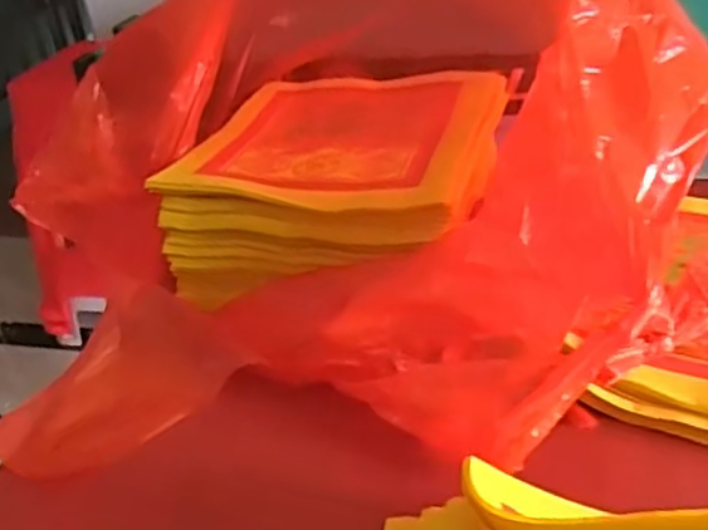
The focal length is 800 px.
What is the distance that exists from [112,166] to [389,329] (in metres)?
0.295

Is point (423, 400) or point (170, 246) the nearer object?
point (423, 400)

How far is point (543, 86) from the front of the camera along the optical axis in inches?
18.27

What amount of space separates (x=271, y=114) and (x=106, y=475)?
0.349 m

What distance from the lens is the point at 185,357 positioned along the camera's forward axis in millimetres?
589

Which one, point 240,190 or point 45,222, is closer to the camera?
point 240,190

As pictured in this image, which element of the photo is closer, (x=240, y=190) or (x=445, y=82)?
(x=240, y=190)

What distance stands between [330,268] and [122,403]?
0.179 meters

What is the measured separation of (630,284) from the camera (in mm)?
437

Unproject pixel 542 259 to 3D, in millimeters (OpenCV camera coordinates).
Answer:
(109, -3, 468)

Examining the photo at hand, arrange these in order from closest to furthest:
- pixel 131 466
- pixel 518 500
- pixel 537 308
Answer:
1. pixel 518 500
2. pixel 537 308
3. pixel 131 466

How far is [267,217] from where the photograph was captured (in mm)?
590

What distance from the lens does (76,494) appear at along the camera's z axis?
1.680 ft

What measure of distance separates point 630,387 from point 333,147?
0.293 meters

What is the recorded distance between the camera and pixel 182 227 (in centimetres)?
62.0

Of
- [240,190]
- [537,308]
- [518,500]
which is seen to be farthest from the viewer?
[240,190]

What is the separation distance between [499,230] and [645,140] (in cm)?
9.6

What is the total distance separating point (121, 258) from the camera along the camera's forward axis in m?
0.652

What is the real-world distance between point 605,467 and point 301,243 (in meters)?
0.255

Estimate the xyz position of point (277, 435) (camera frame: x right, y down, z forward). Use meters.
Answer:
(-0.053, 0.116, 0.546)

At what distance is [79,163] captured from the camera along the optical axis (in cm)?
66.6

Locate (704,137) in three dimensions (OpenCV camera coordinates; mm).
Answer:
(223, -81, 519)

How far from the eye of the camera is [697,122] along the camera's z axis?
0.525 metres
